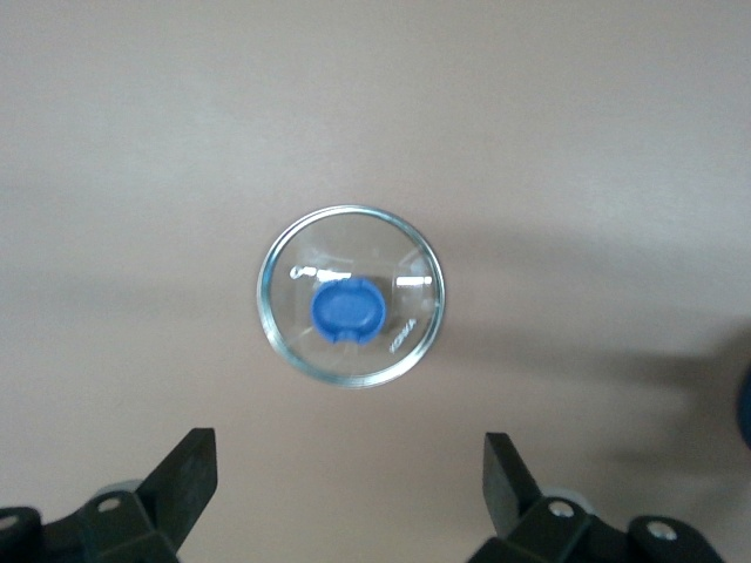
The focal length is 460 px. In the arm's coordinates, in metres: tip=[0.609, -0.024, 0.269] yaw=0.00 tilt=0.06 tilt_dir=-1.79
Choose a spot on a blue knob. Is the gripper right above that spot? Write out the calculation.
Blue knob: at (347, 307)
Spot straight below the gripper: (370, 325)
Offset right in the picture ≈ -0.018 m
Offset up in the picture ≈ 0.015 m
Picture right, in the arm's axes = (cos(yaw), sin(yaw)) = (cos(0.00), sin(0.00)) = (1.000, 0.000)
Picture up, in the arm's axes = (-sin(yaw), cos(yaw)) = (0.000, 1.000)
Move = offset right · picture right + offset up · picture up = -0.018 · (1.000, 0.000) + 0.015 · (0.000, 1.000) = (-0.018, 0.015) m
Goal = tip + move = (0.609, -0.024) + (-0.018, 0.015) = (0.591, -0.009) m
Distance to move = √((-0.018)² + 0.015²) = 0.023 m
Lined up (within 0.02 m)? 0.023 ≥ 0.02, so no
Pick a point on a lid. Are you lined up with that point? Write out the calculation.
Lid: at (350, 282)
Spot straight below the gripper: (370, 325)
Offset right in the picture ≈ -0.015 m
Offset up in the picture ≈ 0.036 m
Picture right, in the arm's axes = (cos(yaw), sin(yaw)) = (cos(0.00), sin(0.00)) = (1.000, 0.000)
Picture up, in the arm's axes = (-sin(yaw), cos(yaw)) = (0.000, 1.000)
Move = offset right · picture right + offset up · picture up = -0.015 · (1.000, 0.000) + 0.036 · (0.000, 1.000) = (-0.015, 0.036) m
Goal = tip + move = (0.609, -0.024) + (-0.015, 0.036) = (0.594, 0.012) m
Distance to move = √((-0.015)² + 0.036²) = 0.039 m
Lined up (within 0.02 m)? 0.039 ≥ 0.02, so no
